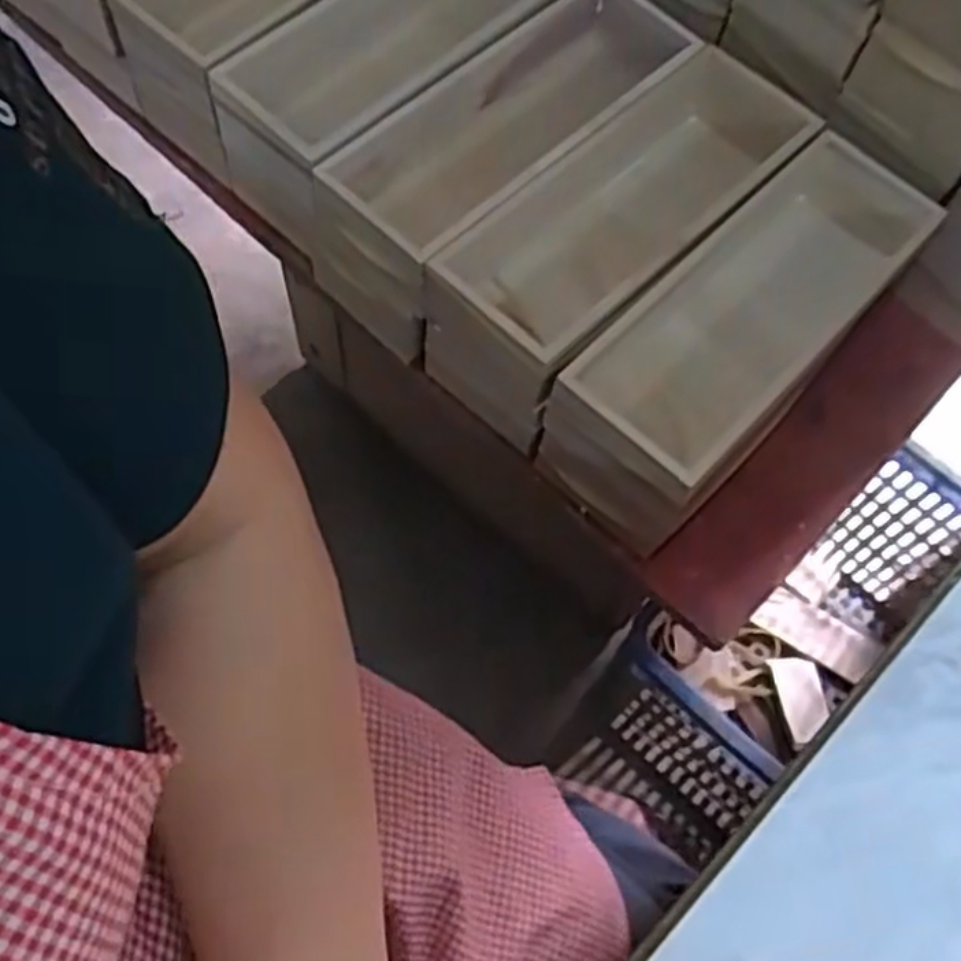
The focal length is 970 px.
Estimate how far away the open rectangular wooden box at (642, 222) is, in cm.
68.2
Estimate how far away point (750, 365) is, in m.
0.603
